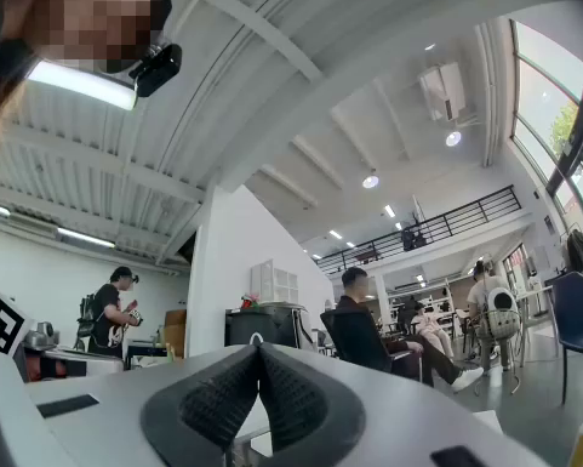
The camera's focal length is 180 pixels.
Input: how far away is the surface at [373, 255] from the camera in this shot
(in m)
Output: 6.60 m
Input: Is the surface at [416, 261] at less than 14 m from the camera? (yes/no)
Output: Yes
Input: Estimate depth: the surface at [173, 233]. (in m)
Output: 2.88 m
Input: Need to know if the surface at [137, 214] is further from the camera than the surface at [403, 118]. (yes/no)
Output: No
